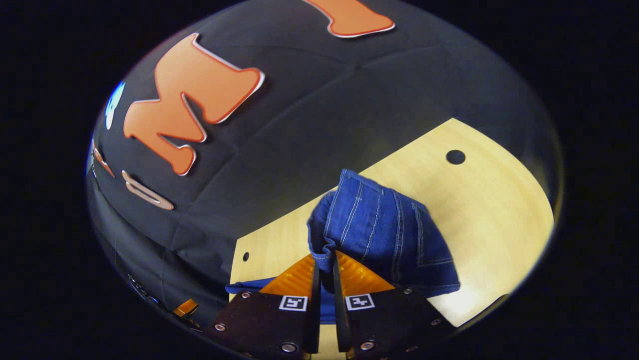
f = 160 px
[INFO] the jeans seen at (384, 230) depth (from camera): 15 centimetres
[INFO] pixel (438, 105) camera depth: 28 centimetres
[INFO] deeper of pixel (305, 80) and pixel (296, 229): pixel (296, 229)
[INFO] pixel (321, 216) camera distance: 17 centimetres
